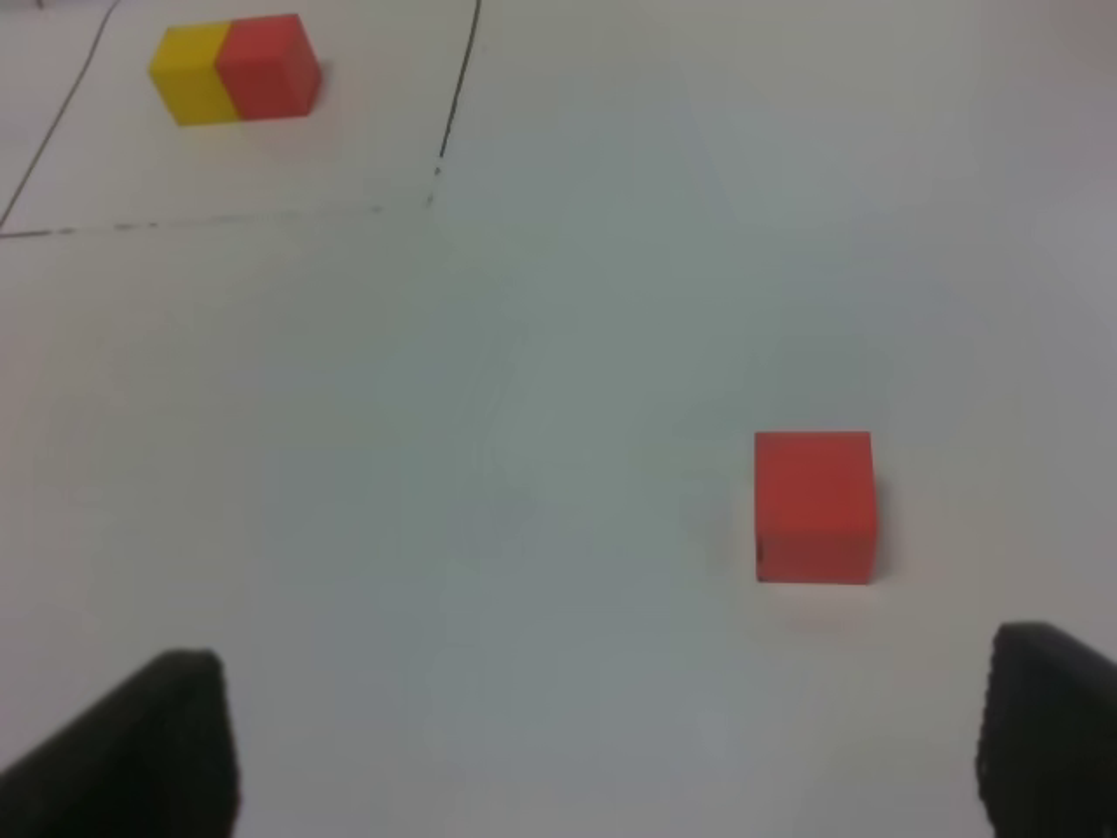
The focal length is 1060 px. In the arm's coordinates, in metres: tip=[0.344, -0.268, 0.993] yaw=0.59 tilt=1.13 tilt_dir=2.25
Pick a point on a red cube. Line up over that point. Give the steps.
Red cube: at (815, 503)
Spot straight below the gripper: below the picture
Error right in the picture ~ 0.057 m
Error up in the picture ~ 0.153 m
Picture right, in the arm's axes = (cos(yaw), sin(yaw)) = (cos(0.59), sin(0.59)) = (0.831, 0.556)
Picture up, in the arm's axes = (-sin(yaw), cos(yaw)) = (-0.556, 0.831)
Move = error right * picture right + error up * picture up = 0.057 * (0.831, 0.556) + 0.153 * (-0.556, 0.831) = (-0.038, 0.159) m
Goal = tip + move = (0.344, -0.268) + (-0.038, 0.159) = (0.306, -0.109) m
Length of the move = sqrt((-0.038)**2 + 0.159**2) = 0.163 m
Already lined up (within 0.02 m)? 0.163 >= 0.02, so no
